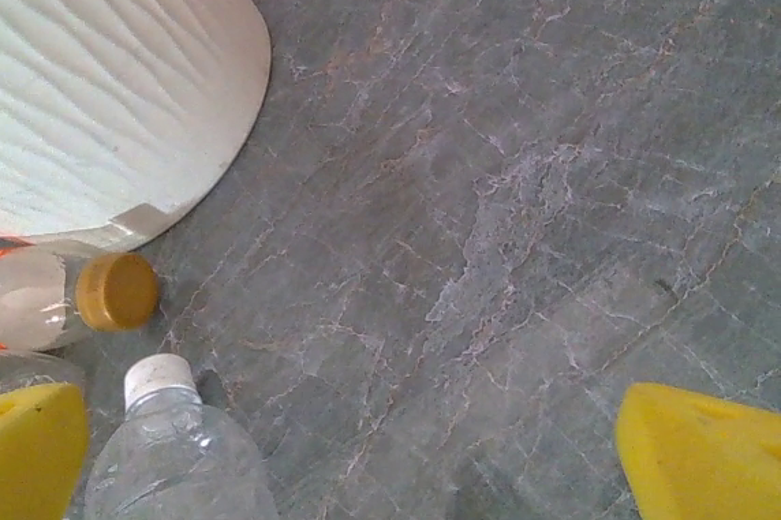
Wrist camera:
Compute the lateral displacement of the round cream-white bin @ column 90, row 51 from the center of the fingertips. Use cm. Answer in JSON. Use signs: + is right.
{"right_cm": -10.8}
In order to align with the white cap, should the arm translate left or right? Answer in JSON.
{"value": "left"}
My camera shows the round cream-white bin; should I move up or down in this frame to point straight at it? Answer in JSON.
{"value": "up"}
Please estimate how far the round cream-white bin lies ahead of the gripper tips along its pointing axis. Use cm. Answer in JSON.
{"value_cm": 15.7}
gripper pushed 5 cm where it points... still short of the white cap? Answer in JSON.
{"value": true}
